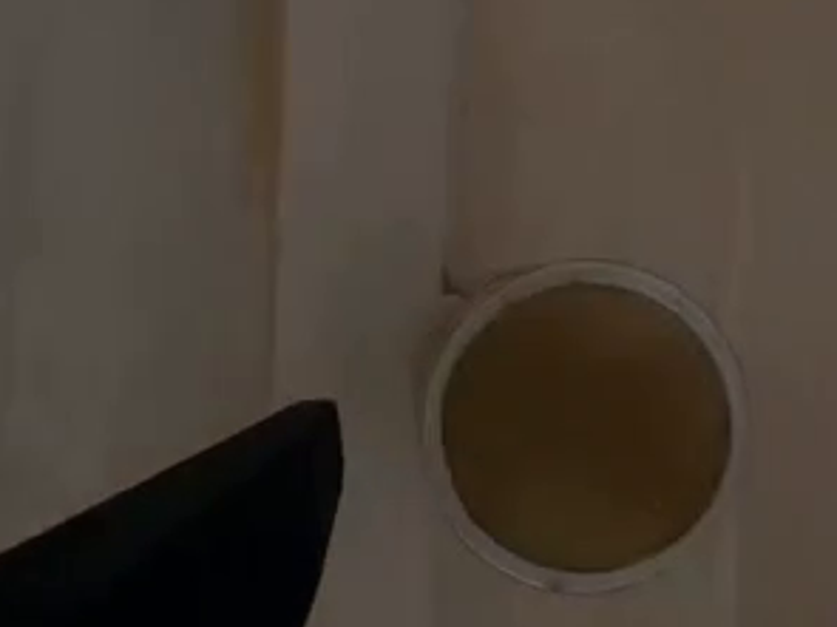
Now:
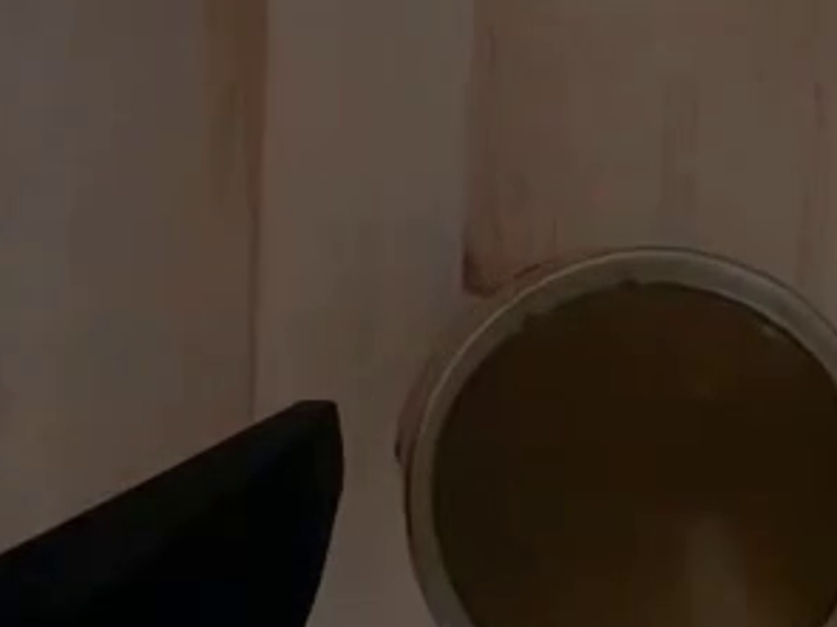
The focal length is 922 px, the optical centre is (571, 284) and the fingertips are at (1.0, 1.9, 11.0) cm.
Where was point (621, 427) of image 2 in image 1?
[568, 381]
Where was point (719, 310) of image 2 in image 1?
[633, 301]
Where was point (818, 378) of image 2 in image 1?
[698, 349]
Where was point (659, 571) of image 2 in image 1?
[591, 480]
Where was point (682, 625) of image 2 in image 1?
[604, 518]
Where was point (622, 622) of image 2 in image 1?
[566, 513]
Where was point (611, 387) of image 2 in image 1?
[564, 353]
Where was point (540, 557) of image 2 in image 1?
[512, 467]
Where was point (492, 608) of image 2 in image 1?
[479, 501]
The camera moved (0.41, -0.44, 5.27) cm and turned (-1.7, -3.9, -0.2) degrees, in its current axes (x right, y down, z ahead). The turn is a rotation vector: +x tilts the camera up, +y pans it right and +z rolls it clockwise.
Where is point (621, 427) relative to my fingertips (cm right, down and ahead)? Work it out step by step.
Match in image 1: (568, 381)
Lens distortion: small
Without the rotation = (568, 381) rotated by (1.7, 3.9, 0.2) degrees = (630, 354)
Parallax in y = 354 - 427 = -73 px
Pixels from centre = 354 - 284 = 70 px
Depth = (focal length * move down - pixels from centre * move ahead) / parallax = (922 * (-0.44) - 70 * 5.27) / (-73) = (-405.68 - 368.9) / (-73) = -774.58 / (-73) = 10.6 cm
Right of the camera = (x - centre x) * depth / focal length = (621 - 571) * 10.6 / 922 = 0.6 cm
Down from the camera = (y - centre y) * depth / focal length = (427 - 284) * 10.6 / 922 = 1.6 cm
From the fingertips = (right, down, depth) - fingertips = (0.6, 1.6, 10.6) - (1.0, 1.9, 11.0) = (-0.4, -0.3, -0.4) cm
Between the fingers? yes
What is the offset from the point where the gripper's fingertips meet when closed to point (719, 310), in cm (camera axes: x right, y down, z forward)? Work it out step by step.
Match in image 1: (633, 301)
Lens distortion: small
Without the rotation = (633, 301) rotated by (1.7, 3.9, 0.2) degrees = (696, 274)
Parallax in y = 274 - 310 = -36 px
Pixels from centre = 274 - 284 = -10 px
Depth = (focal length * move down - pixels from centre * move ahead) / parallax = (922 * (-0.44) - (-10) * 5.27) / (-36) = (-405.68 - (-52.7)) / (-36) = -352.98 / (-36) = 9.8 cm
Right of the camera = (x - centre x) * depth / focal length = (719 - 571) * 9.8 / 922 = 1.6 cm
Down from the camera = (y - centre y) * depth / focal length = (310 - 284) * 9.8 / 922 = 0.3 cm
From the fingertips = (right, down, depth) - fingertips = (1.6, 0.3, 9.8) - (1.0, 1.9, 11.0) = (0.6, -1.6, -1.2) cm
Between the fingers? no
